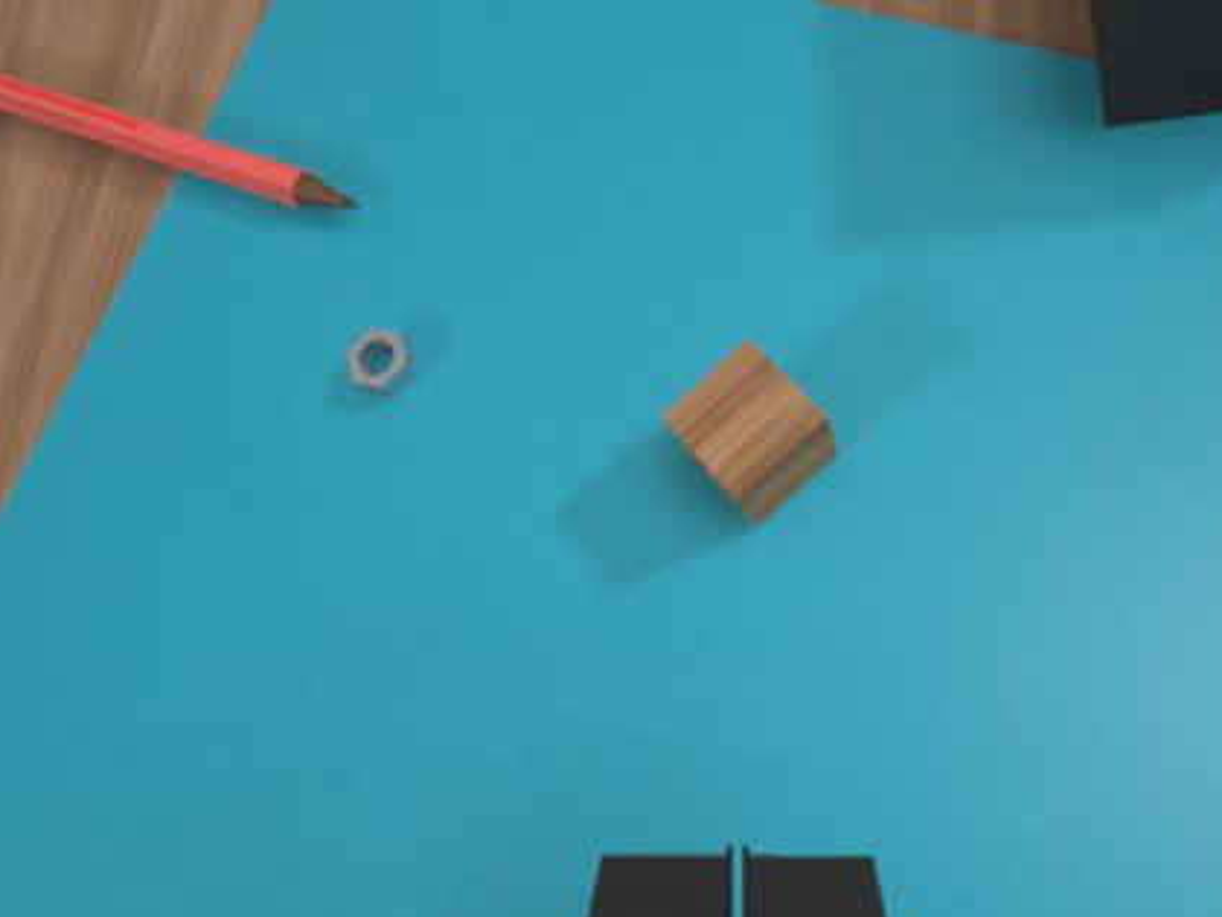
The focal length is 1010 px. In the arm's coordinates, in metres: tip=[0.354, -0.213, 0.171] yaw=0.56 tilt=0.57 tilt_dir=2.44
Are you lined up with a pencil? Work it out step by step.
Pencil: pixel (141, 135)
Spot straight below the gripper: (825, 842)
Gap right in the image ~ -0.166 m
Gap up in the image ~ 0.165 m
Image right, in the arm's axes = (cos(yaw), sin(yaw)) = (cos(0.56), sin(0.56)) = (0.847, 0.531)
Image up, in the arm's axes = (-sin(yaw), cos(yaw)) = (-0.531, 0.847)
Move = gap right * image right + gap up * image up = -0.166 * (0.847, 0.531) + 0.165 * (-0.531, 0.847) = (-0.228, 0.052) m
Target = tip + move = (0.354, -0.213) + (-0.228, 0.052) = (0.126, -0.161) m
Length of the move = sqrt((-0.228)**2 + 0.052**2) = 0.234 m
Lined up (within 0.02 m)? 0.234 >= 0.02, so no
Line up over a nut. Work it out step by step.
Nut: pixel (370, 356)
Spot straight below the gripper: (825, 842)
Gap right in the image ~ -0.101 m
Gap up in the image ~ 0.103 m
Image right, in the arm's axes = (cos(yaw), sin(yaw)) = (cos(0.56), sin(0.56)) = (0.847, 0.531)
Image up, in the arm's axes = (-sin(yaw), cos(yaw)) = (-0.531, 0.847)
Move = gap right * image right + gap up * image up = -0.101 * (0.847, 0.531) + 0.103 * (-0.531, 0.847) = (-0.140, 0.034) m
Target = tip + move = (0.354, -0.213) + (-0.140, 0.034) = (0.214, -0.179) m
Length of the move = sqrt((-0.140)**2 + 0.034**2) = 0.144 m
Lined up to begin with (within 0.02 m)? 0.144 >= 0.02, so no
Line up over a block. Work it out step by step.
Block: pixel (755, 432)
Spot straight below the gripper: (825, 842)
Gap right in the image ~ -0.010 m
Gap up in the image ~ 0.073 m
Image right, in the arm's axes = (cos(yaw), sin(yaw)) = (cos(0.56), sin(0.56)) = (0.847, 0.531)
Image up, in the arm's axes = (-sin(yaw), cos(yaw)) = (-0.531, 0.847)
Move = gap right * image right + gap up * image up = -0.010 * (0.847, 0.531) + 0.073 * (-0.531, 0.847) = (-0.047, 0.057) m
Target = tip + move = (0.354, -0.213) + (-0.047, 0.057) = (0.307, -0.156) m
Length of the move = sqrt((-0.047)**2 + 0.057**2) = 0.074 m
Lined up to begin with (within 0.02 m)? 0.074 >= 0.02, so no
